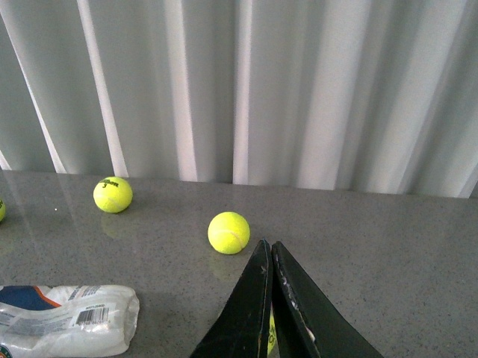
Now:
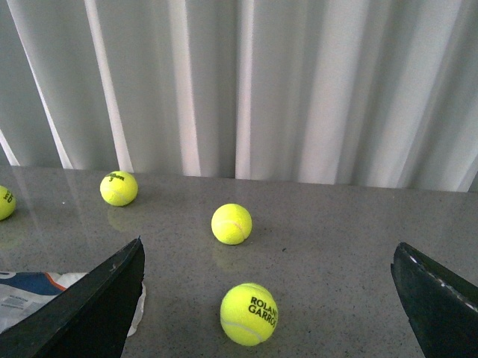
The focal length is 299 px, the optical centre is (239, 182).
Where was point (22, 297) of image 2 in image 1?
[8, 313]
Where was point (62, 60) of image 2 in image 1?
[54, 61]
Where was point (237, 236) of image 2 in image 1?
[235, 246]
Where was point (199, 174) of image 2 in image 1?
[196, 179]
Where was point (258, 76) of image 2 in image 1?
[257, 79]
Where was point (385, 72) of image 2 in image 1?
[387, 76]
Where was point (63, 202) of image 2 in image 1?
[56, 208]
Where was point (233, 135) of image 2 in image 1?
[230, 139]
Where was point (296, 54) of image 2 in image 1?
[296, 57]
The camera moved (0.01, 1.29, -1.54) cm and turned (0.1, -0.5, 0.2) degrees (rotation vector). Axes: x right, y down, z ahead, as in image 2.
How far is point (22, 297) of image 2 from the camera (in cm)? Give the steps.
Same point in image 1: (8, 313)
Lens distortion: small
Without the rotation = (8, 313) rotated by (-0.1, 0.5, -0.2) degrees = (12, 314)
Disparity in y = 314 - 297 = 17 px
Pixels from centre = 314 - 182 = 132 px
Depth = (focal length * move down - pixels from centre * move ahead) / disparity = (299 * 1.29 - 132 * (-1.54)) / 17 = (385.71 - (-203.28)) / 17 = 588.99 / 17 = 34.6 cm
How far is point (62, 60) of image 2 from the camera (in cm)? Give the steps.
Same point in image 1: (54, 61)
Lens distortion: small
Without the rotation = (54, 61) rotated by (-0.1, 0.5, -0.2) degrees = (57, 63)
Disparity in x = 57 - 62 = -5 px, too small to triangulate
Estimated depth ≈ 59.0 cm
